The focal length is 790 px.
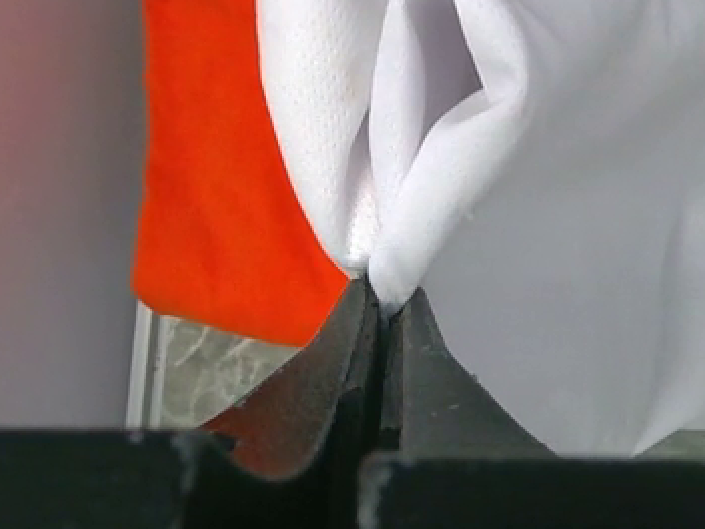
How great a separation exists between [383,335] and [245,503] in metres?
0.073

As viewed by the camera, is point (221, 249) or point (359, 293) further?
point (221, 249)

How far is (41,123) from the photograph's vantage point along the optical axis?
383 millimetres

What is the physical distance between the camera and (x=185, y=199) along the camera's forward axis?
0.375 metres

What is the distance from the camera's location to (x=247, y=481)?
0.043m

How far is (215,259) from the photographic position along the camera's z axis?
370 millimetres

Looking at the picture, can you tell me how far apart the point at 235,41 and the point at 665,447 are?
0.258 meters

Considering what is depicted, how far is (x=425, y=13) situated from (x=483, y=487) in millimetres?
112

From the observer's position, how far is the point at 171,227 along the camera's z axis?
0.378 m

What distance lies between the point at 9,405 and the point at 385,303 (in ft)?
1.108

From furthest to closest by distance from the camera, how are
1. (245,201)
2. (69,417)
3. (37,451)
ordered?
(69,417), (245,201), (37,451)

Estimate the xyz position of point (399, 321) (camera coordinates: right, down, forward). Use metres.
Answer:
(0.008, 0.009, 0.124)

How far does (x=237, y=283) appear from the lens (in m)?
0.366

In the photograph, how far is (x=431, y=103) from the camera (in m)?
0.136

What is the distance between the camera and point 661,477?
0.107 feet

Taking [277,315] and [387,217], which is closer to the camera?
[387,217]

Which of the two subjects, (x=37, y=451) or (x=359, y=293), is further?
(x=359, y=293)

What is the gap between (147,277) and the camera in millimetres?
385

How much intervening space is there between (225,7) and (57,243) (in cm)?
15.3

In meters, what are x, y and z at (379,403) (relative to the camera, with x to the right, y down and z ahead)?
(0.003, 0.016, 0.095)

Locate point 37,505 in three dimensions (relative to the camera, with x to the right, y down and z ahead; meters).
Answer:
(-0.013, 0.010, 0.034)

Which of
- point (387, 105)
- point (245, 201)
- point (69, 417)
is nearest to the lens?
point (387, 105)

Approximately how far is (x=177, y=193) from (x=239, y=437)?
310mm
